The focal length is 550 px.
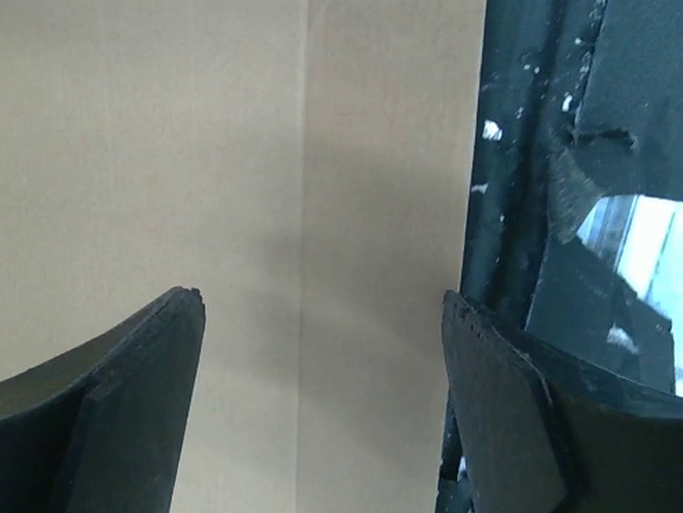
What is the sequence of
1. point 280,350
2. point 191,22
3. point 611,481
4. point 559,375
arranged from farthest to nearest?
point 280,350
point 191,22
point 559,375
point 611,481

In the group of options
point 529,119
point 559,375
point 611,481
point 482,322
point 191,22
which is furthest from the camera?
point 191,22

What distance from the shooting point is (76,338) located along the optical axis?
236 millimetres

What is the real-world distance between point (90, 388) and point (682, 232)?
144mm

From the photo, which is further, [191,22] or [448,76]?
[191,22]

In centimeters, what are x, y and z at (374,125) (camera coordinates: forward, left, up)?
(16.6, -1.0, 4.0)

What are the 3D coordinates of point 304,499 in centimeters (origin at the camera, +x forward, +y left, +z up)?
(21.4, 1.5, -9.4)

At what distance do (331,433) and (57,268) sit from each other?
0.14 m

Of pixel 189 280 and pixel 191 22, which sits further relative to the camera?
pixel 189 280

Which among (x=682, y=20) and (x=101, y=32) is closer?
(x=682, y=20)

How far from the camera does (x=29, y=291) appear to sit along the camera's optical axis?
239 mm

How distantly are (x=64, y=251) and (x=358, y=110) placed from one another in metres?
0.14

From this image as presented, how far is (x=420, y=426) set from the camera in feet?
0.61

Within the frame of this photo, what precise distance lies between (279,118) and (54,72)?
0.10m

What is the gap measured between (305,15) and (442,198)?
2.78 inches

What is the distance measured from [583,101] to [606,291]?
0.174 feet

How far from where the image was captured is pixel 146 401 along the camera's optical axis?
0.10m

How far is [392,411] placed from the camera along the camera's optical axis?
18.9cm

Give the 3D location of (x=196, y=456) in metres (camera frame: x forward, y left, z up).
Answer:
(0.229, 0.061, -0.084)

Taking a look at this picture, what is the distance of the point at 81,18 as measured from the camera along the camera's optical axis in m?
0.19

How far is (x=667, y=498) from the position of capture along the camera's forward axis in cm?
5.7

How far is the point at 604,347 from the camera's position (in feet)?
0.52

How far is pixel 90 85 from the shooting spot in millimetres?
200
